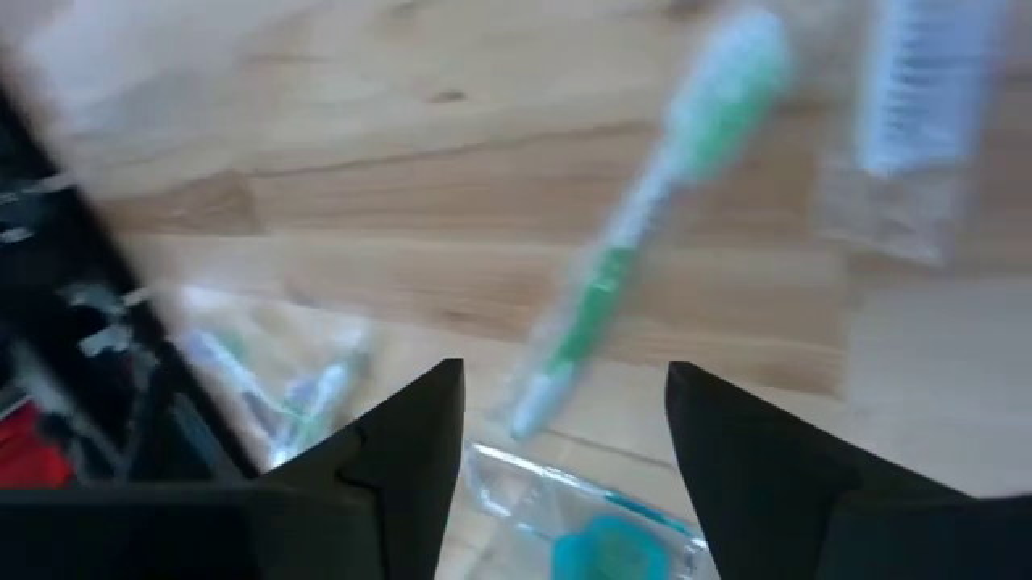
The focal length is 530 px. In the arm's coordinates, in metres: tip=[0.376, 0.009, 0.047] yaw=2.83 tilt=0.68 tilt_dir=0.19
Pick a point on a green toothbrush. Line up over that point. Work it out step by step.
Green toothbrush: at (736, 82)
Where the gripper would land: (670, 257)
Offset right in the image ≈ 0.007 m
Offset up in the image ≈ 0.050 m
Image right, in the arm's axes = (cos(yaw), sin(yaw)) = (cos(2.83), sin(2.83)) = (-0.952, 0.307)
Image up, in the arm's axes = (-sin(yaw), cos(yaw)) = (-0.307, -0.952)
Move = offset right · image right + offset up · image up = 0.007 · (-0.952, 0.307) + 0.050 · (-0.307, -0.952) = (-0.022, -0.045) m
Target = tip + move = (0.376, 0.009) + (-0.022, -0.045) = (0.354, -0.036) m
Length of the move = √((-0.022)² + (-0.045)²) = 0.050 m
Already lined up (within 0.02 m)? 0.050 ≥ 0.02, so no
